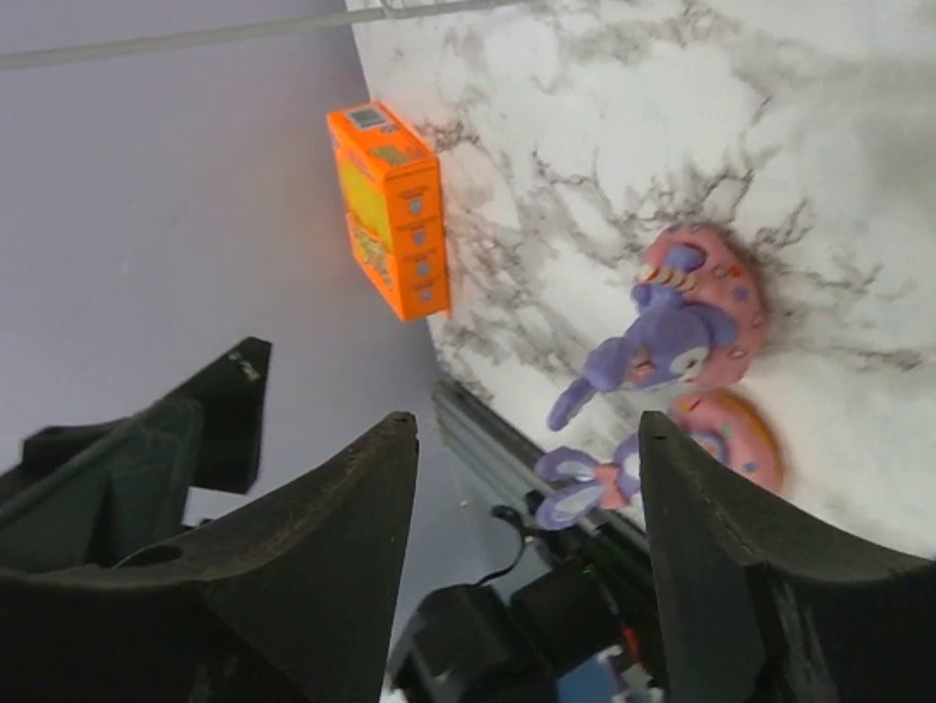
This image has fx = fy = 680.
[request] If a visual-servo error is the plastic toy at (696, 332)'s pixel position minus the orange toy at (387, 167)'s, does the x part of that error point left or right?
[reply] Right.
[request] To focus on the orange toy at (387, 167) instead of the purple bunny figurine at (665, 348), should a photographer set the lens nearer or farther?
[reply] Farther.
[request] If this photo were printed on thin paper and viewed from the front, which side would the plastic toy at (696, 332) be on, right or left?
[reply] Right.
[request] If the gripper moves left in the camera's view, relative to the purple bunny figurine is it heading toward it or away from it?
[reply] Away from it.
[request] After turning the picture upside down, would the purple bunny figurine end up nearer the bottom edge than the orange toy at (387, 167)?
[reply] No.
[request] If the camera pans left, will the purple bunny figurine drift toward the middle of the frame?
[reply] No.
